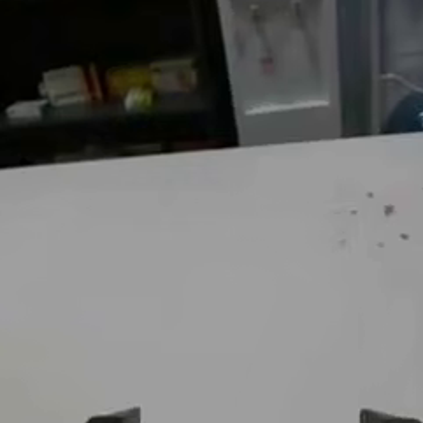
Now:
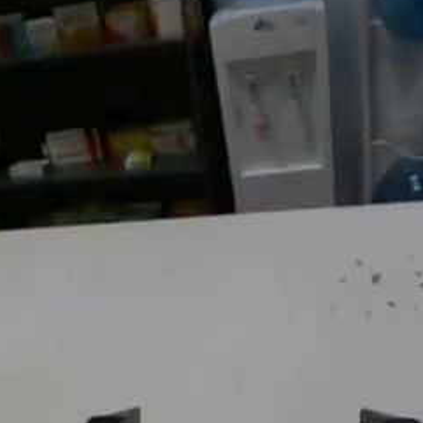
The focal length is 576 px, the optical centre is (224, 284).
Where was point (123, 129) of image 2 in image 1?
[122, 66]
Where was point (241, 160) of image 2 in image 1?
[245, 97]
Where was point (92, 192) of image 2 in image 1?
[92, 133]
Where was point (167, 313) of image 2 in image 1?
[171, 249]
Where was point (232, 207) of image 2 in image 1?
[236, 143]
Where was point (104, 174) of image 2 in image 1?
[103, 114]
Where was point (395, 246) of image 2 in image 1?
[408, 178]
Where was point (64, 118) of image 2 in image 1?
[60, 53]
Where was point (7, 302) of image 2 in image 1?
[6, 242]
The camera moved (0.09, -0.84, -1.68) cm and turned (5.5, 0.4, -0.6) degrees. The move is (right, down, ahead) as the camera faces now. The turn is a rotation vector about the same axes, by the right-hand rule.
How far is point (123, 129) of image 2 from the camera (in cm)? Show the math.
In image 1: (122, 66)
Lens distortion: small
Corrected for the turn = (122, 66) rotated by (-5.5, -0.4, 0.6) degrees = (123, 126)
Shift in y = 126 - 129 = -3 px, too small to triangulate
Depth by eye ~ 200.4 cm
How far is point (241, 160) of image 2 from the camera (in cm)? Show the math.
In image 1: (245, 97)
Lens distortion: small
Corrected for the turn = (245, 97) rotated by (-5.5, -0.4, 0.6) degrees = (242, 157)
Shift in y = 157 - 160 = -3 px, too small to triangulate
Depth by eye ~ 167.7 cm
